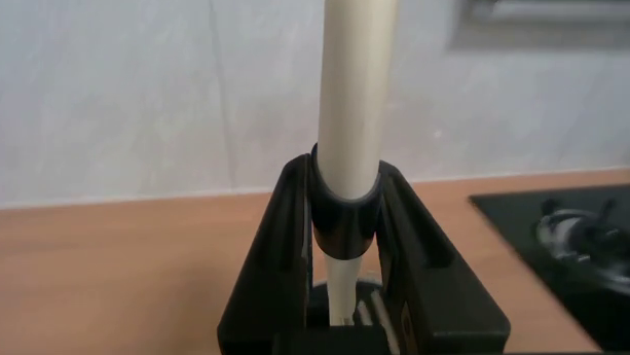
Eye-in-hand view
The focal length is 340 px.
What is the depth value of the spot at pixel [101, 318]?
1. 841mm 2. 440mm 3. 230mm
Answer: 2
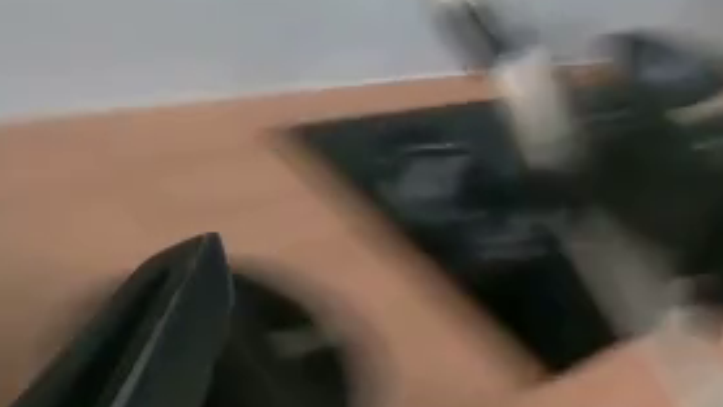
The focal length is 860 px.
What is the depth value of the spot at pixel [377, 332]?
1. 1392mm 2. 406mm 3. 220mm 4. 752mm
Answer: 4
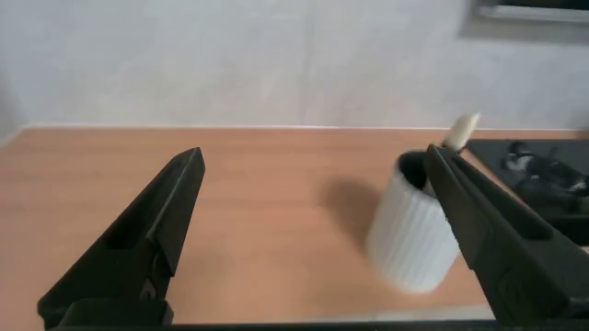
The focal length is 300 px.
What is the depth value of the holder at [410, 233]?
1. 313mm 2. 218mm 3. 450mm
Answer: 3
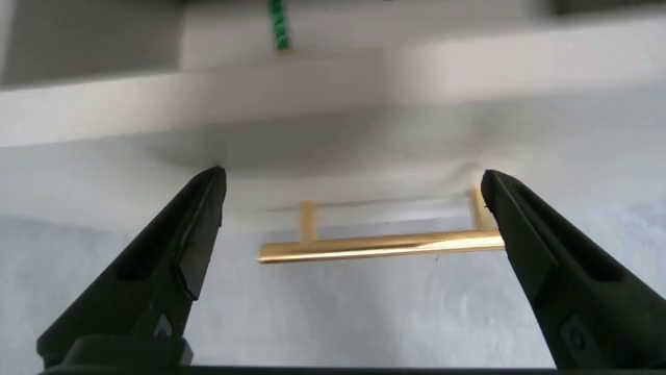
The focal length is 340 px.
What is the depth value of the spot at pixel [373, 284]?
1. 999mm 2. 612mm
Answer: 2
